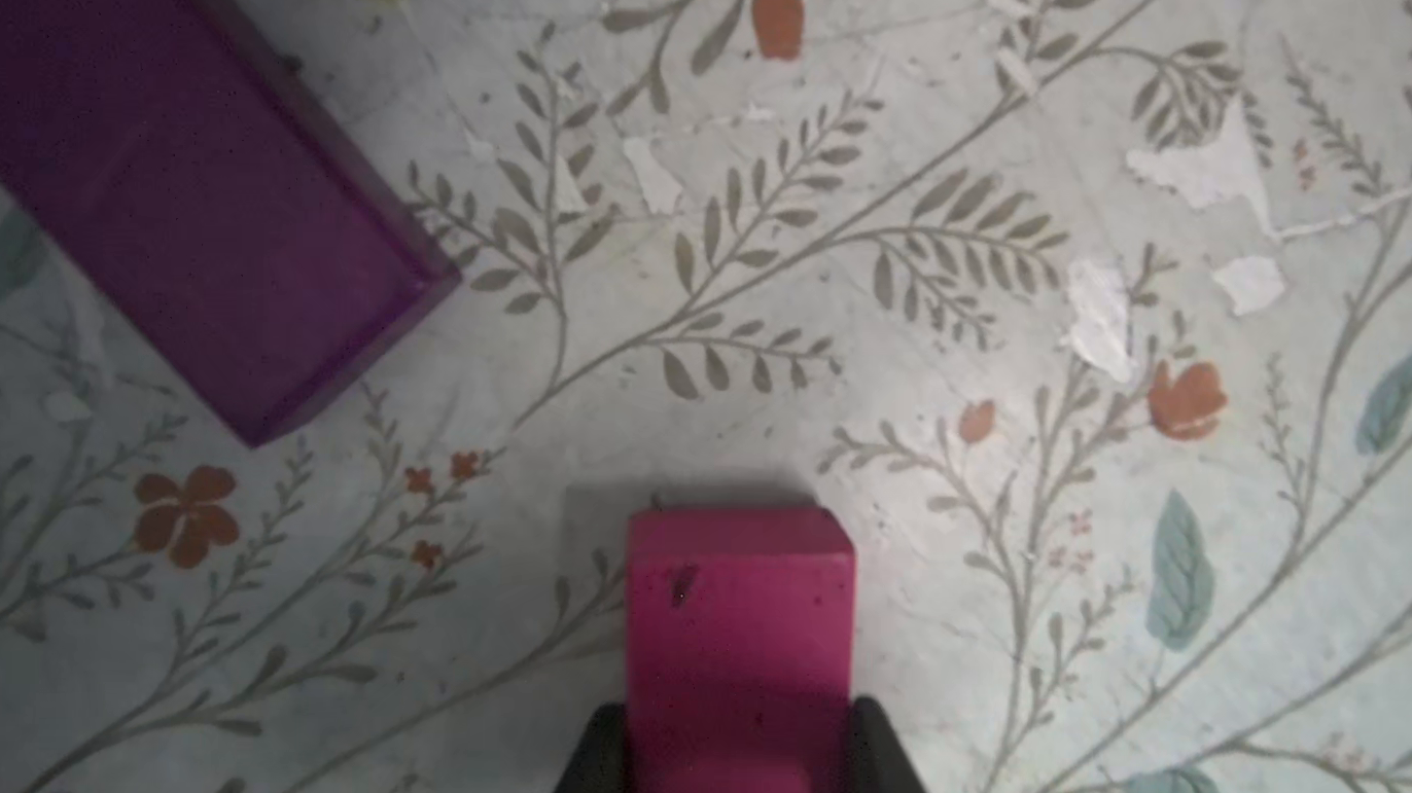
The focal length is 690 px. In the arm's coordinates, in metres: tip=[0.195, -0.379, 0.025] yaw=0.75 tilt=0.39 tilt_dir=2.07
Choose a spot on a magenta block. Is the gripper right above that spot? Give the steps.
Magenta block: pixel (740, 617)
Spot straight below the gripper: (730, 735)
Error right in the picture ≈ 0.000 m
Error up in the picture ≈ 0.021 m
Picture right, in the arm's axes = (cos(yaw), sin(yaw)) = (cos(0.75), sin(0.75)) = (0.732, 0.682)
Picture up, in the arm's axes = (-sin(yaw), cos(yaw)) = (-0.682, 0.732)
Move = error right · picture right + error up · picture up = 0.000 · (0.732, 0.682) + 0.021 · (-0.682, 0.732) = (-0.014, 0.015) m
New position = tip + move = (0.195, -0.379) + (-0.014, 0.015) = (0.181, -0.364) m
Length of the move = √((-0.014)² + 0.015²) = 0.021 m
Lined up (within 0.02 m)? 0.021 ≥ 0.02, so no
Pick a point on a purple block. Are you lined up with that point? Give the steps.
Purple block: pixel (138, 137)
Spot straight below the gripper: (730, 735)
Error right in the picture ≈ -0.065 m
Error up in the picture ≈ 0.074 m
Picture right, in the arm's axes = (cos(yaw), sin(yaw)) = (cos(0.75), sin(0.75)) = (0.732, 0.682)
Picture up, in the arm's axes = (-sin(yaw), cos(yaw)) = (-0.682, 0.732)
Move = error right · picture right + error up · picture up = -0.065 · (0.732, 0.682) + 0.074 · (-0.682, 0.732) = (-0.098, 0.010) m
New position = tip + move = (0.195, -0.379) + (-0.098, 0.010) = (0.097, -0.369) m
Length of the move = √((-0.098)² + 0.010²) = 0.099 m
Lined up (within 0.02 m)? 0.099 ≥ 0.02, so no
